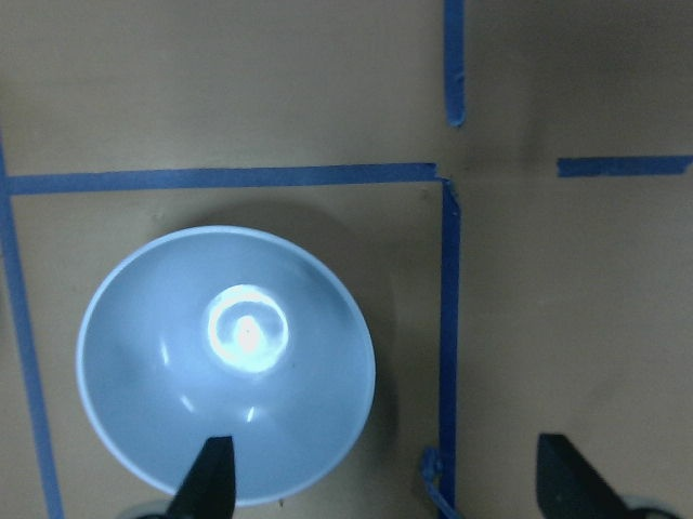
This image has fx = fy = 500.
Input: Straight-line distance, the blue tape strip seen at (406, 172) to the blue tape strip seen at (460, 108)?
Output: 0.042 metres
